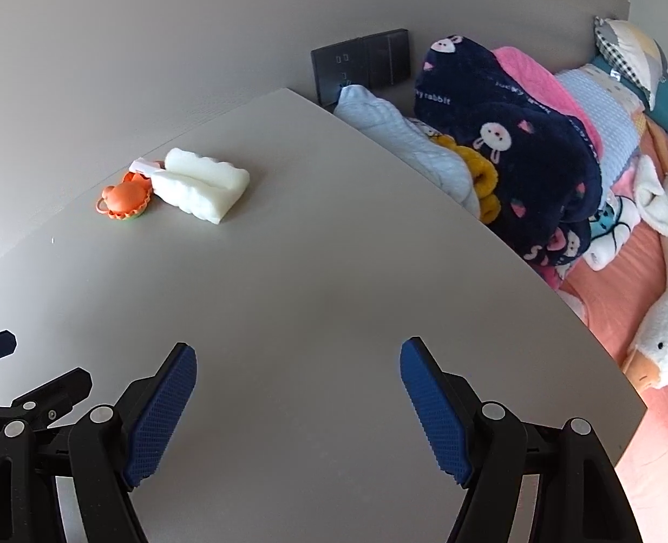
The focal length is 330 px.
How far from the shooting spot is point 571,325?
183 millimetres

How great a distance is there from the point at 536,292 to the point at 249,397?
197mm

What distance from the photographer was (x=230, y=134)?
32.1 cm

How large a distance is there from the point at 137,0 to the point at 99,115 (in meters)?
0.129

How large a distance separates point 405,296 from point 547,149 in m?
0.276

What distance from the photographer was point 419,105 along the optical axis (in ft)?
1.415

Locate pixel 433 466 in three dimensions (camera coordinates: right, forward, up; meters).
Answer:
(0.056, 0.151, -0.104)

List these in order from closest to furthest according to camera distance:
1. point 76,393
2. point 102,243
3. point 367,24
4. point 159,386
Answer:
point 159,386
point 76,393
point 102,243
point 367,24

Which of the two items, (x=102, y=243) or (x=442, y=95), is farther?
(x=442, y=95)

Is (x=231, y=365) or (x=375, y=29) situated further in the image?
(x=375, y=29)

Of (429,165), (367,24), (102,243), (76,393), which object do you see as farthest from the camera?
(367,24)

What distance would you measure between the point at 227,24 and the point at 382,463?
407mm

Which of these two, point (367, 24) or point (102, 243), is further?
point (367, 24)

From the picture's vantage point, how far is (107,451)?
56 mm

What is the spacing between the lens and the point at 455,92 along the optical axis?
1.233 ft

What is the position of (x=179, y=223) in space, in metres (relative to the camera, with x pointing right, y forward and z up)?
(-0.128, 0.254, 0.040)

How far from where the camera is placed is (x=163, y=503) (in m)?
0.141

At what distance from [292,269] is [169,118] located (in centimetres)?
24.6

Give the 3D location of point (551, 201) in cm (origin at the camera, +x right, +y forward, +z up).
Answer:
(24.9, 31.3, 7.5)

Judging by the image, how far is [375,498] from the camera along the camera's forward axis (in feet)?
0.473

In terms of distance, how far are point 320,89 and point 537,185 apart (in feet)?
0.979

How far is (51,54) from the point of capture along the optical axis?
0.174 metres

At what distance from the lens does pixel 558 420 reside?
0.153 meters
